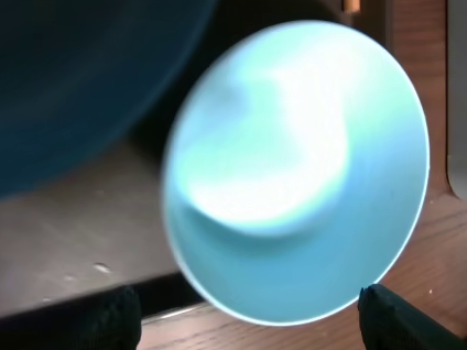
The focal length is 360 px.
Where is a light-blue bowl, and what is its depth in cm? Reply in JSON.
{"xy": [280, 280], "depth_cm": 16.7}
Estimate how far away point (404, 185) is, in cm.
16.8
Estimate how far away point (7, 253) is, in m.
0.15
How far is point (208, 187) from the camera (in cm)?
16.9
